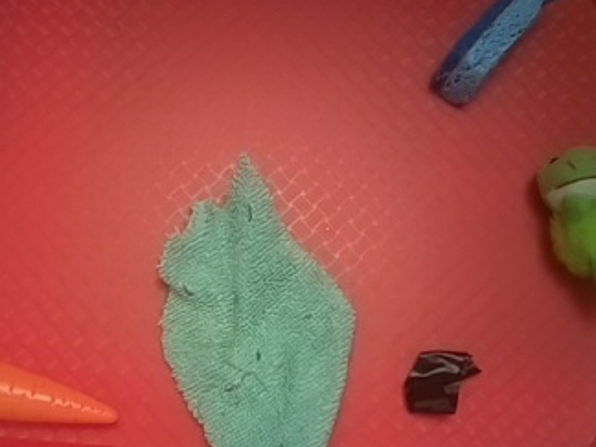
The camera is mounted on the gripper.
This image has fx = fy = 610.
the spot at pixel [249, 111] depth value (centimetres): 31.5
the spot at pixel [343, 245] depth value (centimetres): 30.3
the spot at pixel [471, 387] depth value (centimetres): 29.4
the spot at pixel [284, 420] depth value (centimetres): 26.7
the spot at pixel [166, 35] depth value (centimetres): 32.0
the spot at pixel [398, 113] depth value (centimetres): 32.4
